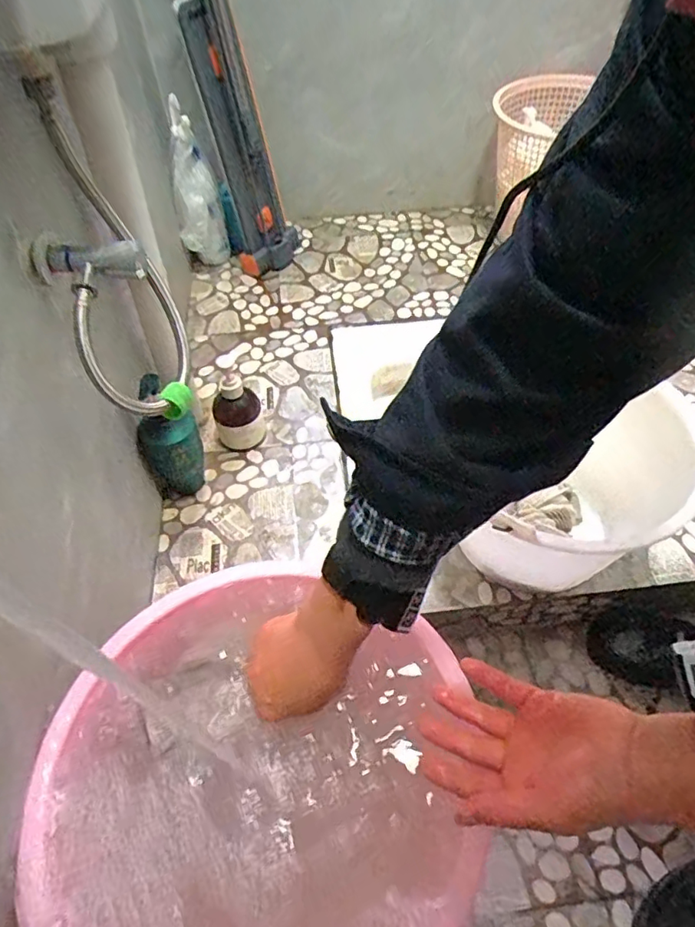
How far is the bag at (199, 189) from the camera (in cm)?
102.8
